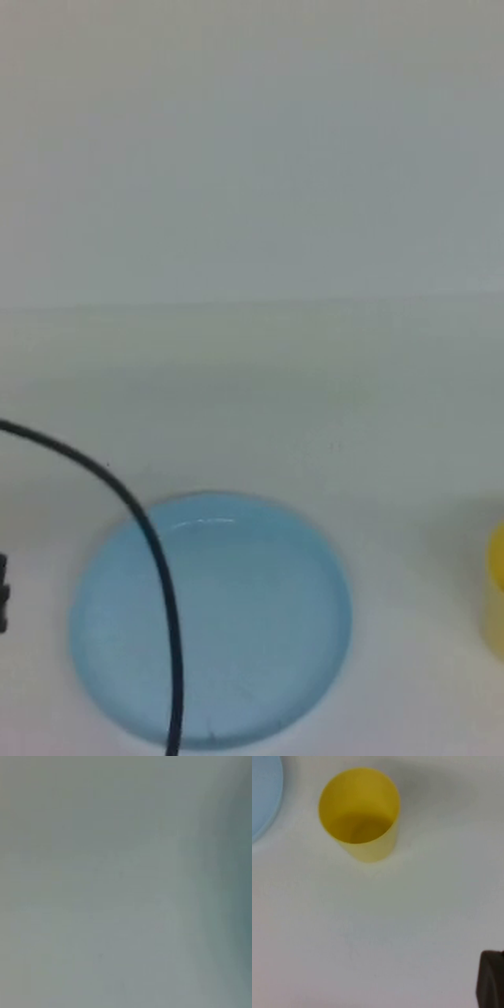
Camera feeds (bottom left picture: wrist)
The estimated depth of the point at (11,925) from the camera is 29.0 centimeters.
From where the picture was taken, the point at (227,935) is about 29.4 centimeters away.
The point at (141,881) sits 30.1 centimeters from the camera.
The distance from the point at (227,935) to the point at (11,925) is 8.0 centimeters.
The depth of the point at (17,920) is 29.1 centimeters.
